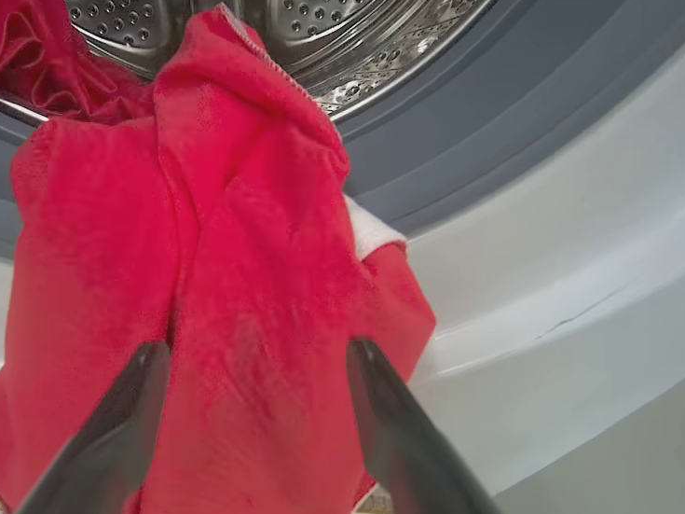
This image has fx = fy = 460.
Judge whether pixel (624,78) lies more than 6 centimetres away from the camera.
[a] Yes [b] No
a
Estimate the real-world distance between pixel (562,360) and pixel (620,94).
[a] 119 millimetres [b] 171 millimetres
a
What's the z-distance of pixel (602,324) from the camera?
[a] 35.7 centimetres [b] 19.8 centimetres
b
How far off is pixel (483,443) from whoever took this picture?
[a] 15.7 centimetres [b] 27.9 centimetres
b
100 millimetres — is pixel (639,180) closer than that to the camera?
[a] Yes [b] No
b
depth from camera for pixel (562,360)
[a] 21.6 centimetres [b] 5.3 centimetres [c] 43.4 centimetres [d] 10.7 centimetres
a
